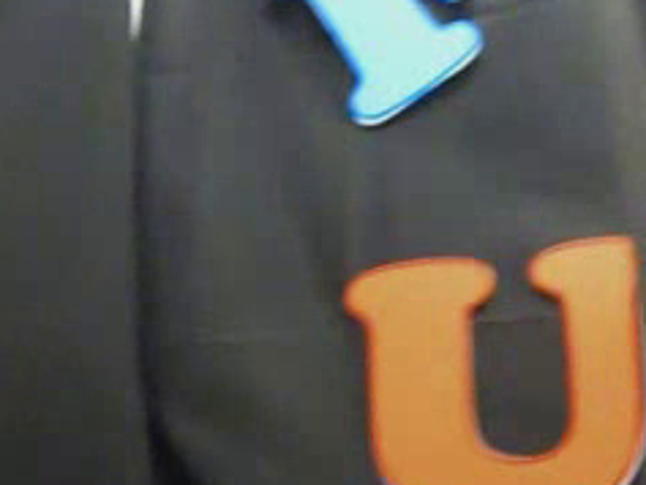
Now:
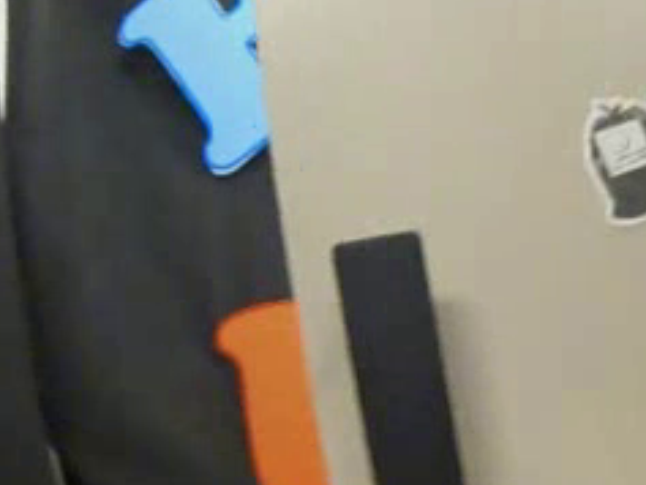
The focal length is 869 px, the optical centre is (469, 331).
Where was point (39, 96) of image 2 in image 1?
[173, 32]
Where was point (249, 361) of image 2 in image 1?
[381, 321]
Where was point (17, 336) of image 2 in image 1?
[121, 277]
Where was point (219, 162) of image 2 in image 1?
[367, 111]
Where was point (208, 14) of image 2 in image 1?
out of view
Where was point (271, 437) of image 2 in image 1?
[396, 406]
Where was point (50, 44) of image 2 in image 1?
out of view
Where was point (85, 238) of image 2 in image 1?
[210, 180]
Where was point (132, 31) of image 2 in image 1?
out of view
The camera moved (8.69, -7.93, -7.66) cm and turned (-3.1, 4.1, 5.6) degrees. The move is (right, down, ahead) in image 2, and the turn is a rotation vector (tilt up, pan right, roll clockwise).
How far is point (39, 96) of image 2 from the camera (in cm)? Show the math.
In image 1: (173, 32)
Lens distortion: too large to triangulate
Depth: about 98.3 cm
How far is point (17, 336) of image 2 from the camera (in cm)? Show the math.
In image 1: (121, 277)
Lens distortion: too large to triangulate
Depth: about 92.5 cm
